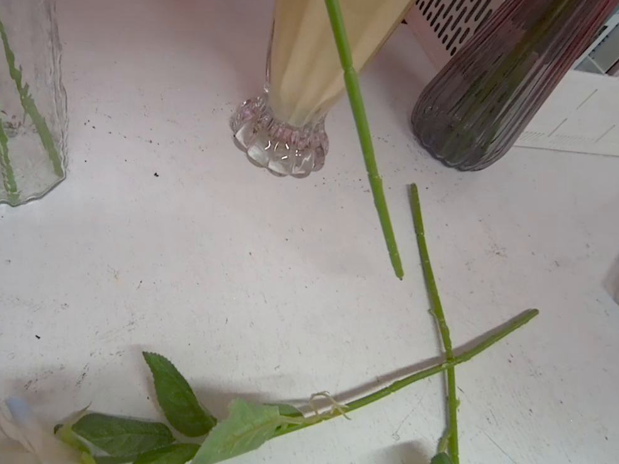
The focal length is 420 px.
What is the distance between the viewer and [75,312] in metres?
0.228

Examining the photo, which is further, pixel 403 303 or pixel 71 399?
pixel 403 303

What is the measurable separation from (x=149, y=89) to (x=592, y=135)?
1.703 feet

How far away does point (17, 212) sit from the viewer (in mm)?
248

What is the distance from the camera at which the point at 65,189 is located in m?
0.274

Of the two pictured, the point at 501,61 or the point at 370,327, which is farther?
the point at 501,61

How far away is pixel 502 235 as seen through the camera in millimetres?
456

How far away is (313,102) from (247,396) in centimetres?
21.3

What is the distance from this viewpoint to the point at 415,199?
1.387 ft

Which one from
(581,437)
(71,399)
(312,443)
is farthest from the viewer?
(581,437)

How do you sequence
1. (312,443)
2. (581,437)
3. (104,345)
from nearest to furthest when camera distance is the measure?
(104,345) < (312,443) < (581,437)

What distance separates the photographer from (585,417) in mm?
360

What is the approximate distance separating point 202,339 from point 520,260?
1.045ft

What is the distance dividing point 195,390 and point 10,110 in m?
0.180

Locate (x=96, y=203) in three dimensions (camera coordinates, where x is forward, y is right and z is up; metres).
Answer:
(0.279, -0.151, 0.020)

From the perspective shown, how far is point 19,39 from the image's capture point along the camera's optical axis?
190 mm

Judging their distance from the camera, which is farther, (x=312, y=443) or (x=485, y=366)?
(x=485, y=366)

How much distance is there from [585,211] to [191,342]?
0.475 meters

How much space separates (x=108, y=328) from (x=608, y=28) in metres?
0.558

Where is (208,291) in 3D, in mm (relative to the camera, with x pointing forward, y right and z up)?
(278, -69, -38)

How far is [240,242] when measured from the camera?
31.5 centimetres

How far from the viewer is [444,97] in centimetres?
47.8

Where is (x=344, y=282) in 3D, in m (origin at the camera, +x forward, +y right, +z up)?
(0.335, 0.023, -0.038)
